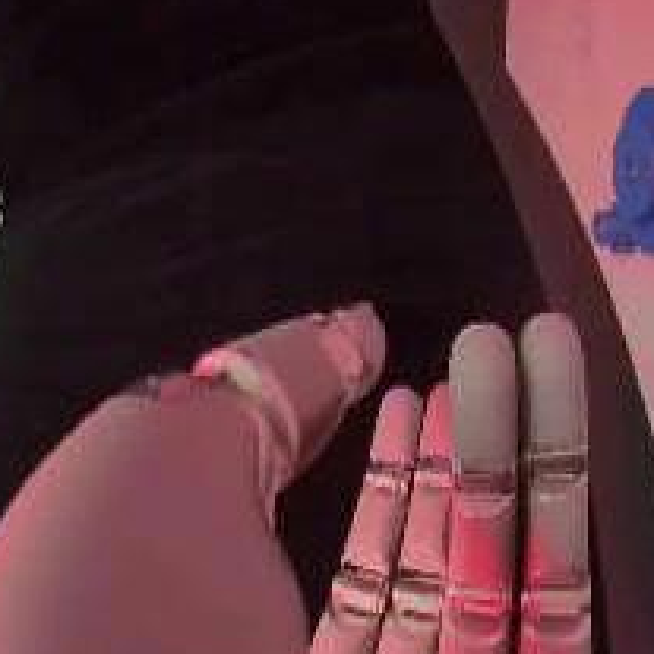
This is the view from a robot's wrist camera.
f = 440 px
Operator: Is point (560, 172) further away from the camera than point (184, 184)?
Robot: no
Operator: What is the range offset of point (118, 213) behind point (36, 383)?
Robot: about 189 millimeters
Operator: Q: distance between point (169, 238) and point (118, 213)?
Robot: about 274 millimeters
